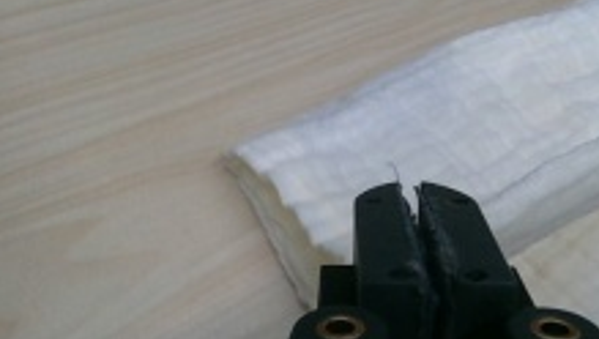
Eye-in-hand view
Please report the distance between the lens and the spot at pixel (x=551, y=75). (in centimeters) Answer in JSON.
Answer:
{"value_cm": 23.7}
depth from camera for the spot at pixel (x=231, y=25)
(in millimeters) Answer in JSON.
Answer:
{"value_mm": 251}
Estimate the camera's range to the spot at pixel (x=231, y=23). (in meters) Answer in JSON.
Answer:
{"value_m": 0.252}
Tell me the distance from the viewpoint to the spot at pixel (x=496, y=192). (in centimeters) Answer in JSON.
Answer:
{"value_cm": 19.7}
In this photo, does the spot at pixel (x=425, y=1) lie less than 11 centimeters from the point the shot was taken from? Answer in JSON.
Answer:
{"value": false}
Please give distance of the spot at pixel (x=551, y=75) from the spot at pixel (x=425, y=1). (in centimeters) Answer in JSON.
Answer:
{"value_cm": 6.6}
